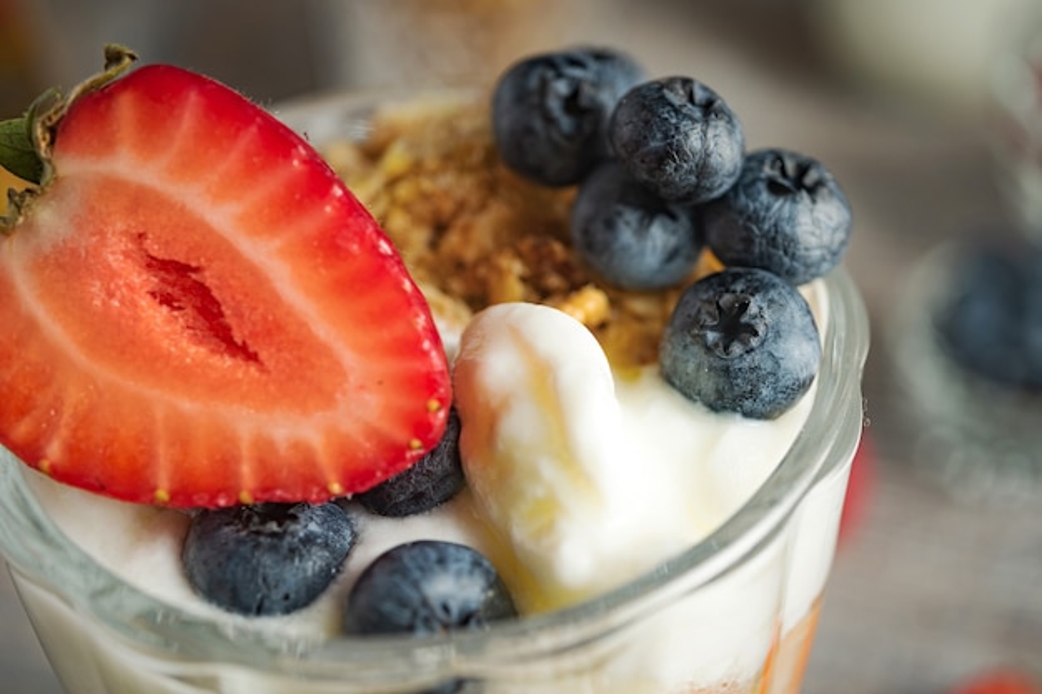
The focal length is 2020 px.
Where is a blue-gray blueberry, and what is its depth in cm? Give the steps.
Position in the image: (267, 555)
Edges: (185, 566), (353, 543)
Size in the image = sqrt((353 - 185)^2 + (566 - 543)^2) = 170 px
Real size: about 1.5 cm
Depth = focal length * real size / size in the image = 2020 * 1.5 / 170 = 17.8 cm
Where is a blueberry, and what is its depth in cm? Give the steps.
Position in the image: (426, 591)
Edges: (348, 598), (503, 584)
Size in the image = sqrt((503 - 348)^2 + (598 - 584)^2) = 156 px
Real size: about 1.3 cm
Depth = focal length * real size / size in the image = 2020 * 1.3 / 156 = 16.8 cm
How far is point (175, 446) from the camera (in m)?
0.18
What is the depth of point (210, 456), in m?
0.18
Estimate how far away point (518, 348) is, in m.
0.19
